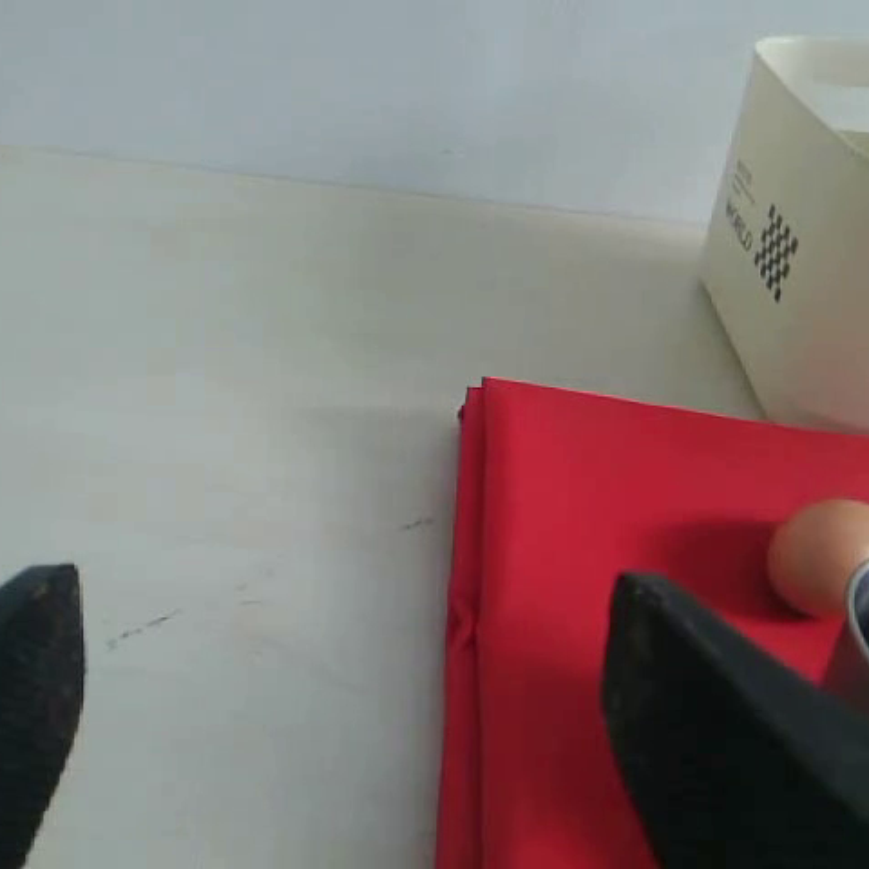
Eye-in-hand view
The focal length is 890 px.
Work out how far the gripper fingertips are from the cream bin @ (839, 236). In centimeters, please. 35.6 centimeters.
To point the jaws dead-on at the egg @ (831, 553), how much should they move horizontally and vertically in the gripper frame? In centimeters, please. Move the gripper 16.9 centimeters right and 9.1 centimeters down.
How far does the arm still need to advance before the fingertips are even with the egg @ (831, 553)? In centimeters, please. The egg @ (831, 553) is 17.6 centimeters ahead.
